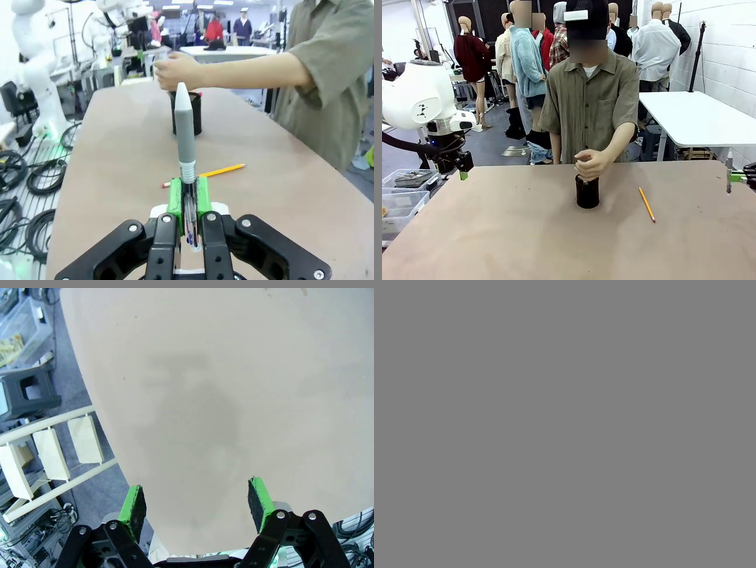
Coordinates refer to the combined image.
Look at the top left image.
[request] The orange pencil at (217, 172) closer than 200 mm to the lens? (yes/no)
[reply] No.
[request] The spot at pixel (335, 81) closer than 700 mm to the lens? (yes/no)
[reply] Yes.
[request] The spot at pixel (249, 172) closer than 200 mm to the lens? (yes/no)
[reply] No.
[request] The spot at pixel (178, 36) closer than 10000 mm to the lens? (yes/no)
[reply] Yes.
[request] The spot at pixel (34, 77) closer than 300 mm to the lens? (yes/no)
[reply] No.
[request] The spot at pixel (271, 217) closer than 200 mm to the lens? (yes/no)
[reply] No.
